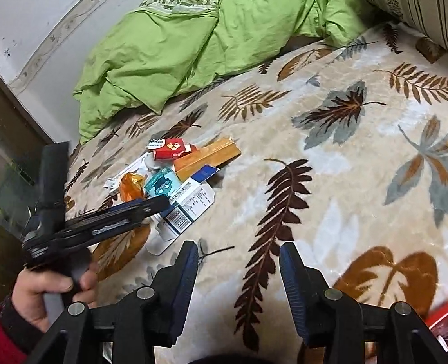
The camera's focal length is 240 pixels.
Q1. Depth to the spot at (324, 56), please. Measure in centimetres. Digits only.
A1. 47.6

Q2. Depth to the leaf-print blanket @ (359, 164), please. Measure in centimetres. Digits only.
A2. 25.3

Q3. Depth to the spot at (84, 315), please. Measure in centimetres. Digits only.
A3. 6.3

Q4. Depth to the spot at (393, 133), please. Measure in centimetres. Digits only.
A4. 25.5

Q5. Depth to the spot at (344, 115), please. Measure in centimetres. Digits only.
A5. 32.4

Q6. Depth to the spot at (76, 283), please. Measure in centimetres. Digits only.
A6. 19.5

